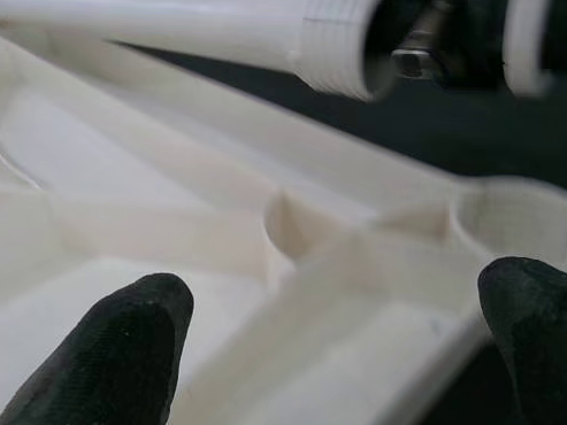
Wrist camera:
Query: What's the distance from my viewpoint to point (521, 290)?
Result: Point (521, 290) sits about 3.3 in away.
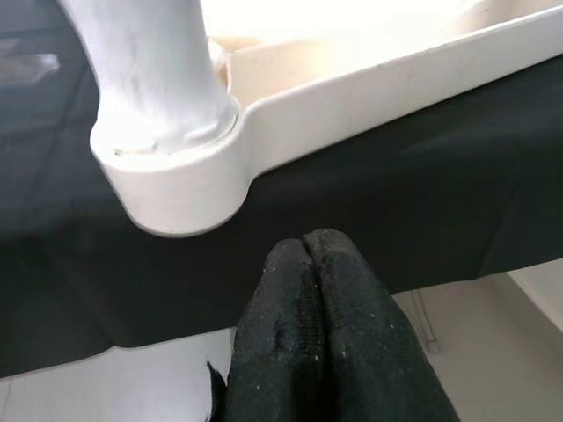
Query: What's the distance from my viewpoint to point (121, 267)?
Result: Point (121, 267) sits about 9.3 in away.
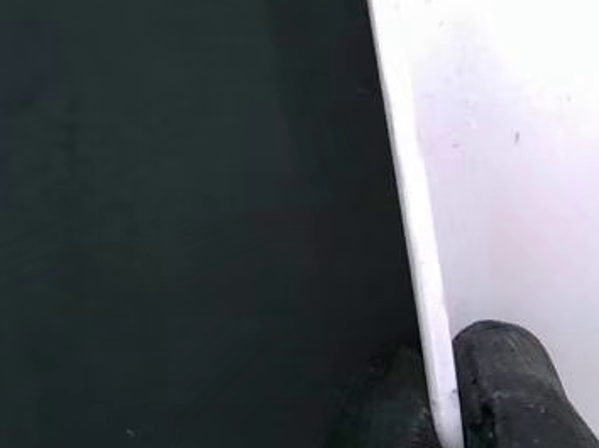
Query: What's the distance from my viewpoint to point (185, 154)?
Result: Point (185, 154) sits about 5.9 in away.
